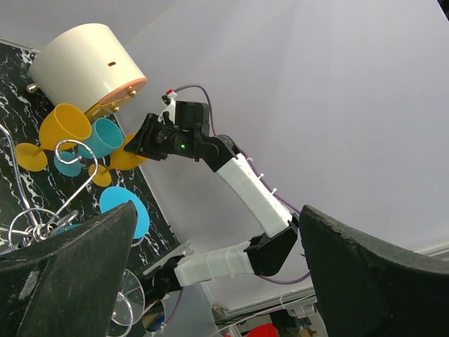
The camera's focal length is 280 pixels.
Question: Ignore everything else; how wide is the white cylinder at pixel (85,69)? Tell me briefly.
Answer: The white cylinder at pixel (85,69) is approximately 9.1 inches in width.

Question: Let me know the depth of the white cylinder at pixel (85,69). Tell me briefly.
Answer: The white cylinder at pixel (85,69) sits 24.9 inches from the camera.

